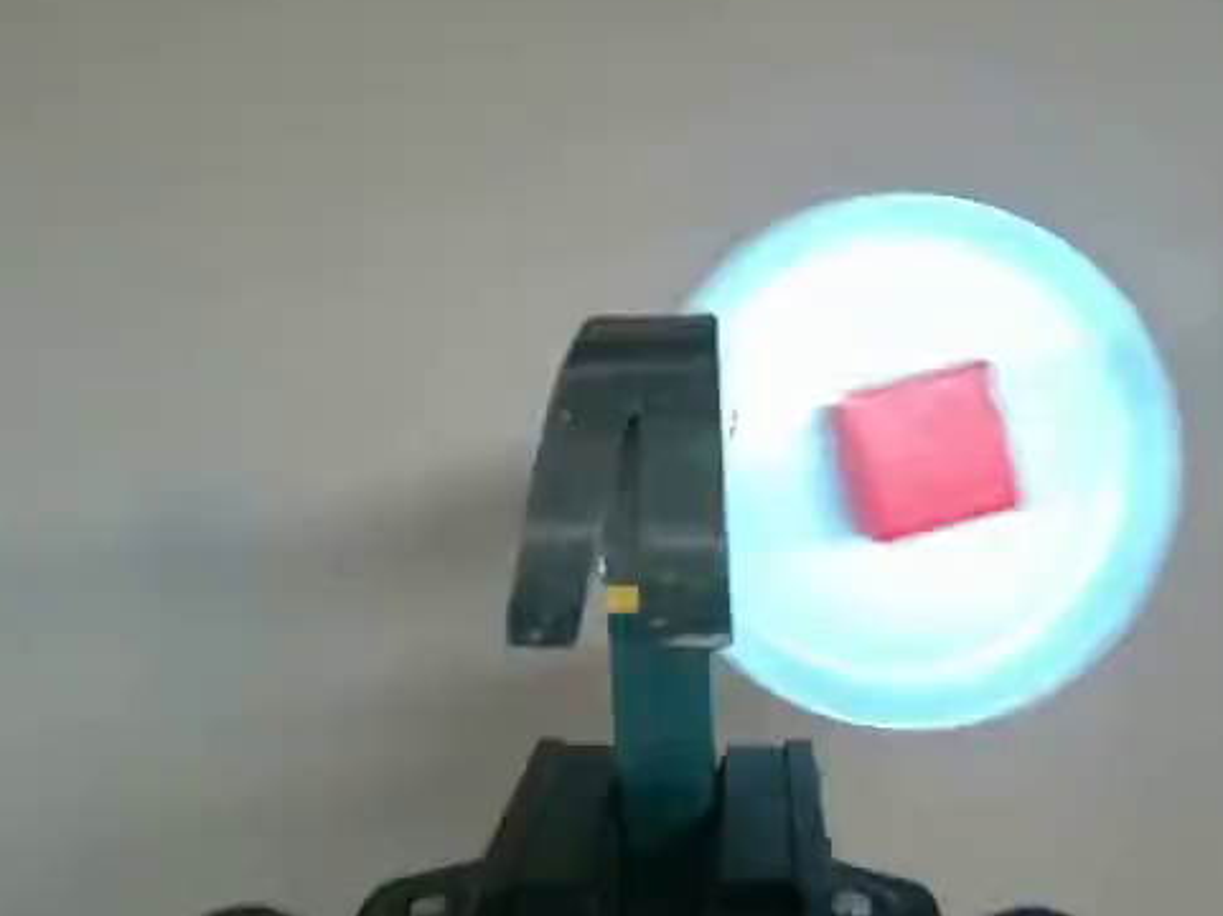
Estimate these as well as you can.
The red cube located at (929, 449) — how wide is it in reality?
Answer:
around 2.1 inches
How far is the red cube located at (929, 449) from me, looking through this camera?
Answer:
around 12.2 inches
